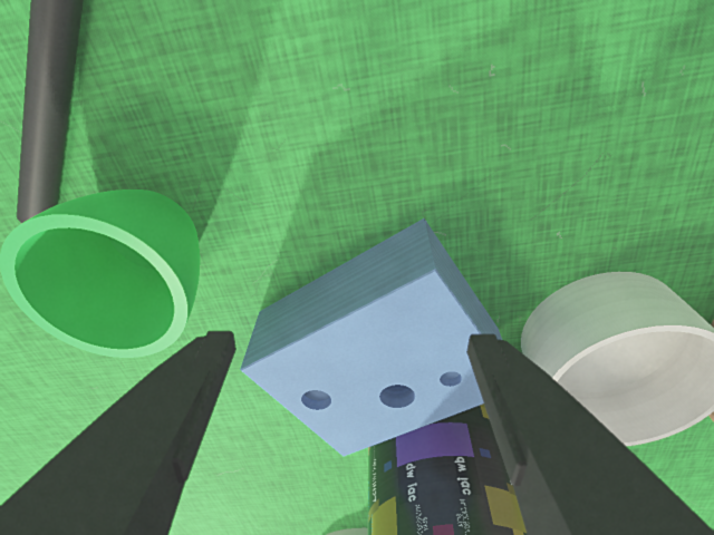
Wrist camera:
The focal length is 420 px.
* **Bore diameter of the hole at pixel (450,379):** 9 millimeters
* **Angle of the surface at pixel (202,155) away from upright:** 90 degrees
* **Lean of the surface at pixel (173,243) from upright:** 8 degrees
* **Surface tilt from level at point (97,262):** 71 degrees
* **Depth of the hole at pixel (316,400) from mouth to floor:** 5 millimeters
